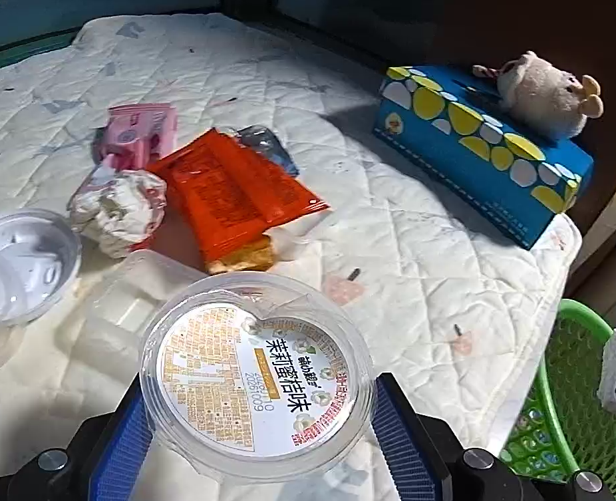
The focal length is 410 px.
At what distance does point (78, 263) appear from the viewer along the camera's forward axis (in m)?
0.22

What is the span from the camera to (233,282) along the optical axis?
14.3 cm

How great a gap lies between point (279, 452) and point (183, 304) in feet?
0.18

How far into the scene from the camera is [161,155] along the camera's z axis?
0.29m

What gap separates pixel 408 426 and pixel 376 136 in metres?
0.40

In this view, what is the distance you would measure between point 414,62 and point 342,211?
481mm

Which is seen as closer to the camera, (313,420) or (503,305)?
(313,420)

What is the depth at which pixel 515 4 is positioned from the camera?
0.39 m

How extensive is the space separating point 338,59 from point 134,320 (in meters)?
0.58

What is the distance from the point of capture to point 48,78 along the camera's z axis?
0.41 m

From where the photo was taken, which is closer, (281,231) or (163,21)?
(281,231)

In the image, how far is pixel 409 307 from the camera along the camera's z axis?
278mm

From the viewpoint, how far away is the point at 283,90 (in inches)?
19.27

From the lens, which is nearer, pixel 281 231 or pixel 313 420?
pixel 313 420

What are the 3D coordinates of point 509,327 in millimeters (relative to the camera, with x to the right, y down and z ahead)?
(158, 57, 286)

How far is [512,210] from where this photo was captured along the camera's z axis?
361mm

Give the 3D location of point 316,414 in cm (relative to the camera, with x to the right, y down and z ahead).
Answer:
(0.3, 4.5, 10.7)

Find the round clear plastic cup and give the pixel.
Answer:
(257, 376)
